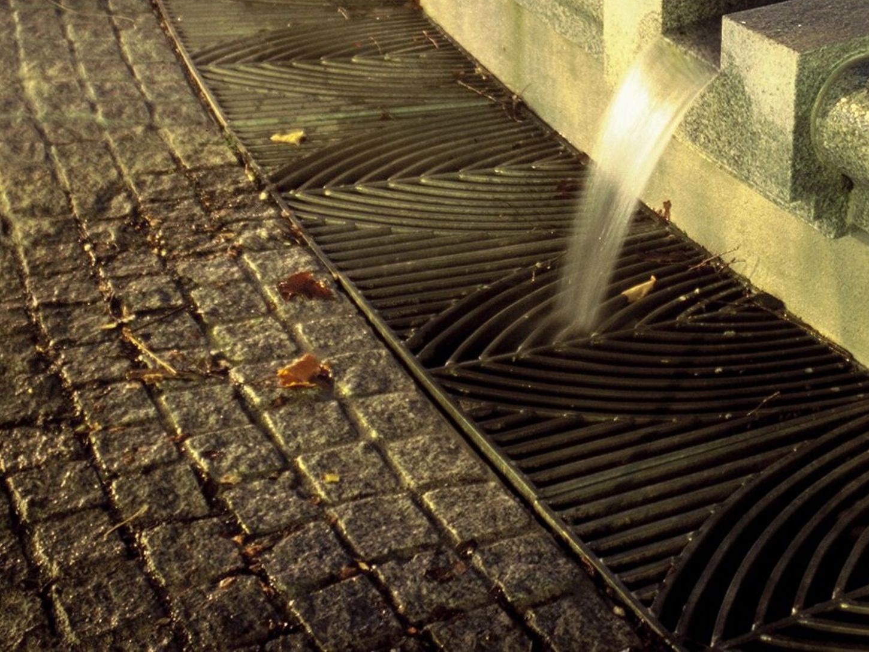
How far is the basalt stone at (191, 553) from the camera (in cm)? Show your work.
Edge pixels: (147, 564), (238, 548)
Physical span ≈ 19.4 cm
Span in the image = √((238 − 147)² + (564 − 548)²) = 92 px
Focal length ≈ 1340 px
Depth = focal length × physical span ÷ span in the image = 1340 × 19.4 ÷ 92 = 282.6 cm
